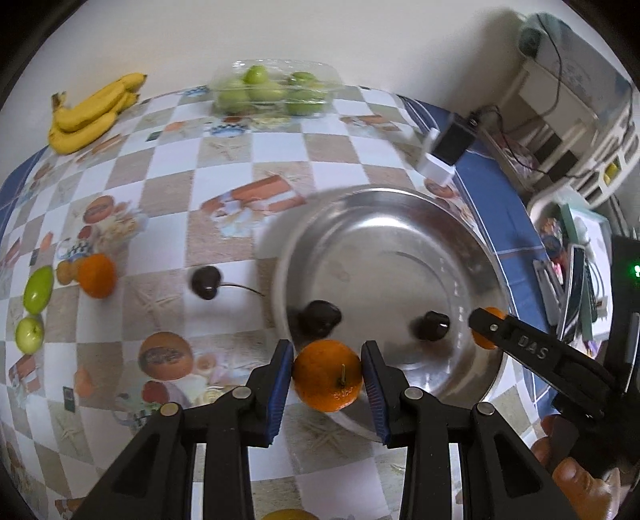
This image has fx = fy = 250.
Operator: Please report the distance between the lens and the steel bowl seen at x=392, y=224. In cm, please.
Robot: 24.5
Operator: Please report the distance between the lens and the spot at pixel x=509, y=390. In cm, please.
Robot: 20.6
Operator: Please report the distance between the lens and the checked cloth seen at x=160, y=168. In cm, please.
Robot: 22.1
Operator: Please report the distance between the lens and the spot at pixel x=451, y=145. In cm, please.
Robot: 25.0
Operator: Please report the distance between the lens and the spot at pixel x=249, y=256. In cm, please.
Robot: 20.7
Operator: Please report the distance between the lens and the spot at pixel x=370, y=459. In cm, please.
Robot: 16.1
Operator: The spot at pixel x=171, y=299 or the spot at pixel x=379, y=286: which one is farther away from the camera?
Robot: spot at pixel x=379, y=286
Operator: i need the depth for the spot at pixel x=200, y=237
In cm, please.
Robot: 20.3
